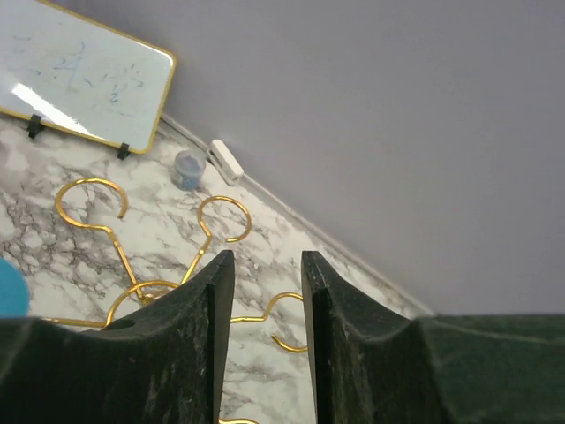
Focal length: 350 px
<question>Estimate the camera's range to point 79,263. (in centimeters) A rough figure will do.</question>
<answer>52</answer>
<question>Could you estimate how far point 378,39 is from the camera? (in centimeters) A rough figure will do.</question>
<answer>51</answer>
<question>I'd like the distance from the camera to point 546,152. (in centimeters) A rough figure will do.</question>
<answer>50</answer>
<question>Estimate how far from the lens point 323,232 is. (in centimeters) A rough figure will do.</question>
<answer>78</answer>
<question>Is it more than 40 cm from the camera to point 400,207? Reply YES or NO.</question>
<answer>YES</answer>
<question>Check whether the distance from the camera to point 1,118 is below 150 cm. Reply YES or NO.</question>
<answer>YES</answer>
